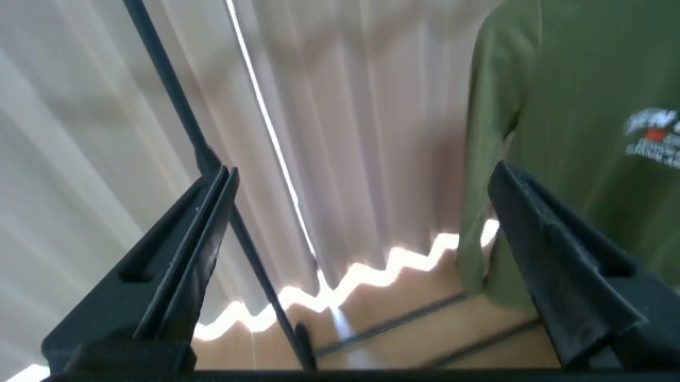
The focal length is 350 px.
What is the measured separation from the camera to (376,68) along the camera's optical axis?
0.71m

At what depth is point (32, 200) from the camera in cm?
70.1

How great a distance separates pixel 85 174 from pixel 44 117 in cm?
12.8

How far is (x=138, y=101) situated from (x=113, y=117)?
55 mm

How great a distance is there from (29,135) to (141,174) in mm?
190

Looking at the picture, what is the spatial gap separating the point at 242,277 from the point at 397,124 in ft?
1.97

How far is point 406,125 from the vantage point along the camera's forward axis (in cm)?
82.8

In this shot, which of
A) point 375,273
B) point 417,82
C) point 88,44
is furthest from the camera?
point 375,273

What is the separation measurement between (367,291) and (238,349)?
466 millimetres

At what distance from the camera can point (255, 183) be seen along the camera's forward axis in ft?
2.63

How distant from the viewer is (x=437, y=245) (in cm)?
115.2

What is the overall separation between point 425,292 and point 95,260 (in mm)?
969

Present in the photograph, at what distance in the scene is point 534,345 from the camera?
101.3 centimetres

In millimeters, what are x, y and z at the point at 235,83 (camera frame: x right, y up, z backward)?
(-191, 201, -655)

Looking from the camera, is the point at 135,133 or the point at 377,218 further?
the point at 377,218

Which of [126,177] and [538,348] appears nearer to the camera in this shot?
[126,177]

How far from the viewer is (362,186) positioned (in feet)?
2.95

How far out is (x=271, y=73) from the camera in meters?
0.67

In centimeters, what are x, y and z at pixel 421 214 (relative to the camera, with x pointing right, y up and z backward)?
(25.2, -7.4, -103.5)

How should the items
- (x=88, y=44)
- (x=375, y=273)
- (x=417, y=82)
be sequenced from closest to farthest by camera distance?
(x=88, y=44) → (x=417, y=82) → (x=375, y=273)

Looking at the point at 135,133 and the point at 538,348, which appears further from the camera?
the point at 538,348

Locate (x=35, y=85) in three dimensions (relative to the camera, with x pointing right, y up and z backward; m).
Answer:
(-0.502, 0.174, -0.577)

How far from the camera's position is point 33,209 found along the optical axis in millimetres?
715
